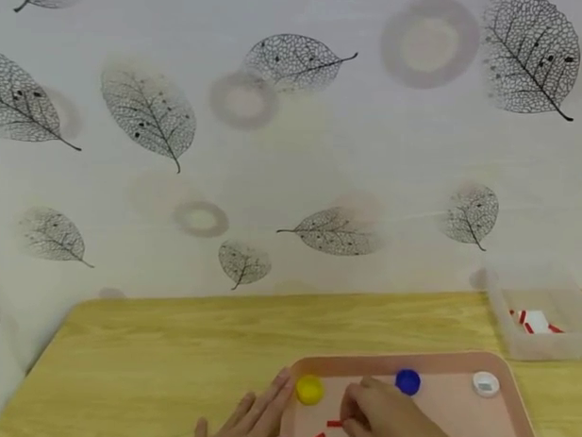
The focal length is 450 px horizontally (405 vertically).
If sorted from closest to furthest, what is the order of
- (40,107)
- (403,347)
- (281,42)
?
(281,42)
(40,107)
(403,347)

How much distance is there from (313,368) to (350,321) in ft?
0.36

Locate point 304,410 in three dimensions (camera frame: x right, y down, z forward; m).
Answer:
(0.018, 0.256, 0.574)

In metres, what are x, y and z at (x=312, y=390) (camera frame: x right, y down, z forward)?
(0.028, 0.234, 0.582)

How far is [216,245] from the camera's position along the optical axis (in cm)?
66.0

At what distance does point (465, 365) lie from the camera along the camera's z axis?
0.57m

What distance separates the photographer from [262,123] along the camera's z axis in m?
0.50

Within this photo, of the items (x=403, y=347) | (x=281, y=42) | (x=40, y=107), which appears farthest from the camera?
(x=403, y=347)

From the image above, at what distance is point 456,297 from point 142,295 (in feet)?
1.59

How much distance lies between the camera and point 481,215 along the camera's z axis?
0.58 metres

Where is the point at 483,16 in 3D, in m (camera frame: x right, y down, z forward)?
(0.190, -0.221, 0.404)

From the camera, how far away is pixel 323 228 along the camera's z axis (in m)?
0.62

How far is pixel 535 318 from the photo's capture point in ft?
2.00

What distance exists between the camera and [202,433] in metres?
0.56

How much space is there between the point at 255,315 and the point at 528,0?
1.889 feet

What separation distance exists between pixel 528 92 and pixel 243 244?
1.400 ft

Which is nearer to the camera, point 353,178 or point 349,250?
point 353,178

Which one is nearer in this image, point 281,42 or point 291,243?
point 281,42

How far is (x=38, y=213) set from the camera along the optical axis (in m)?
0.65

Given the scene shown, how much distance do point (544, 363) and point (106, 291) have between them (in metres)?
0.64

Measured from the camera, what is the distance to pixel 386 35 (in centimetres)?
42.2

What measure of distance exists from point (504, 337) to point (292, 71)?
47.9 centimetres
